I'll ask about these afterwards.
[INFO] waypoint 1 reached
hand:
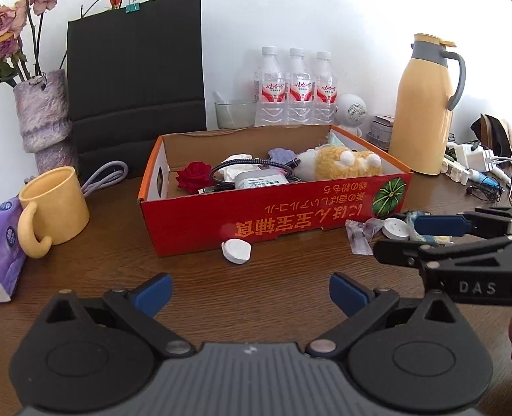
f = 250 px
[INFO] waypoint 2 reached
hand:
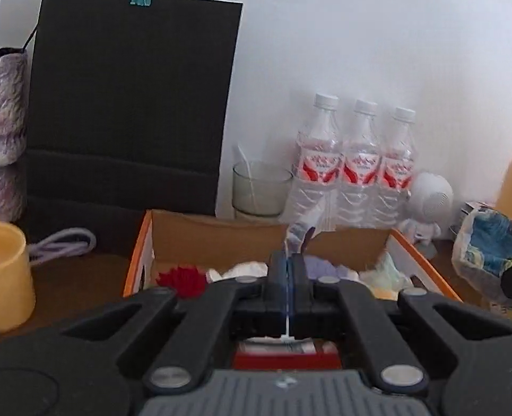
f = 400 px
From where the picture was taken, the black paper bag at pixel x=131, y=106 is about 0.432 m away.
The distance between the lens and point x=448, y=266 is 0.586 m.
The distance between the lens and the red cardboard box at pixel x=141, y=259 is 0.391 m.
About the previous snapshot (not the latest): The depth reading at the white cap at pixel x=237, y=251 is 0.240 m.
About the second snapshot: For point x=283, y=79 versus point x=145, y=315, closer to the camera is point x=145, y=315.
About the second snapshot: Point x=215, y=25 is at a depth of 0.401 m.
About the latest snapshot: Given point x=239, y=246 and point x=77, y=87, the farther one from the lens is point x=239, y=246.
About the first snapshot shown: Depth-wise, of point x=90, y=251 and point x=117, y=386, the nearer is point x=117, y=386.
